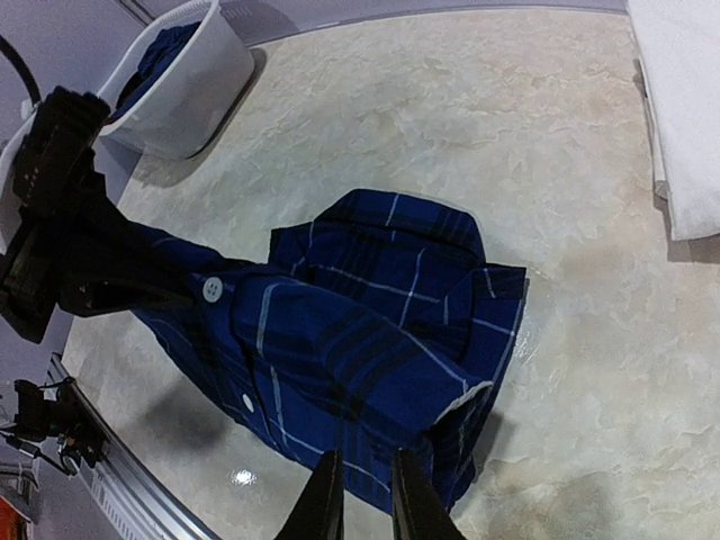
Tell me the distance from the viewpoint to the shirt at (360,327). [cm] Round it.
16
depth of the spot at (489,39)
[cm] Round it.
39
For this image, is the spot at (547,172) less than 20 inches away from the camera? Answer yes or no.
yes
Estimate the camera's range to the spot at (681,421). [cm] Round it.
20
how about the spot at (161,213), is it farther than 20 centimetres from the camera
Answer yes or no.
yes
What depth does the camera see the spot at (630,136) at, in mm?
280
